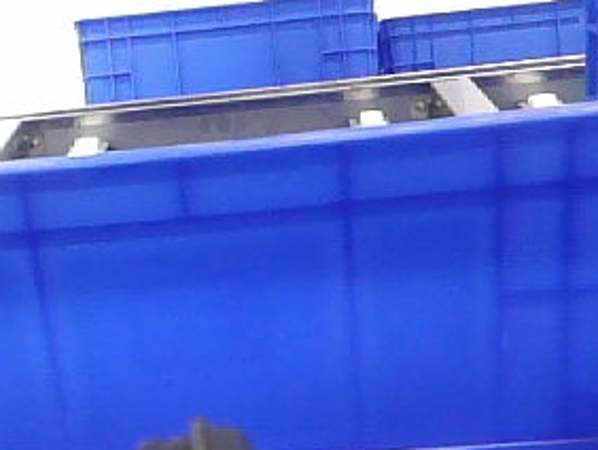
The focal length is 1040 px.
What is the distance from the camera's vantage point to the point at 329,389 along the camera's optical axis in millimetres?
487

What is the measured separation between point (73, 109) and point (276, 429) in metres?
0.710

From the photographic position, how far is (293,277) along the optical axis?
46.4cm

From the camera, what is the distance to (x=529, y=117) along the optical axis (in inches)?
17.70

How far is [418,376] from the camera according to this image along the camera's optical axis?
48.7 cm

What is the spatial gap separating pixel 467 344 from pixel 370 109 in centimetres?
67.0

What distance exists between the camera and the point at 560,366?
1.606ft

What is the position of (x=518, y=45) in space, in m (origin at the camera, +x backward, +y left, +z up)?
(-1.840, -0.368, 0.304)

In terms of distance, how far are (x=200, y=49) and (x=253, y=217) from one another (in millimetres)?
1059

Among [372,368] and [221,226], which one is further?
[372,368]

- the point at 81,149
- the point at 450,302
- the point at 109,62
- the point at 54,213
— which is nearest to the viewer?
the point at 54,213

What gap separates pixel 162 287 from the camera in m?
0.462

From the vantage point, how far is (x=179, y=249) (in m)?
0.456

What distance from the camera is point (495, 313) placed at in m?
0.478

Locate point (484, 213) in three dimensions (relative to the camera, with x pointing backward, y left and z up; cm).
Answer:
(-46.0, -7.8, 0.5)

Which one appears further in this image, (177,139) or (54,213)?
(177,139)

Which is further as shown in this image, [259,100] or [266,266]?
[259,100]

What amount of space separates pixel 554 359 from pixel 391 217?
10.2cm

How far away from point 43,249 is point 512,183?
20.4 cm

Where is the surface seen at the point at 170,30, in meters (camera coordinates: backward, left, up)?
(-1.472, 0.181, 0.276)

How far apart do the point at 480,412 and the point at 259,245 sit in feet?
0.433

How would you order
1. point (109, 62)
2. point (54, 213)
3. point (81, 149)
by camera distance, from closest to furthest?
point (54, 213) → point (81, 149) → point (109, 62)

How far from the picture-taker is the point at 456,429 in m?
0.499
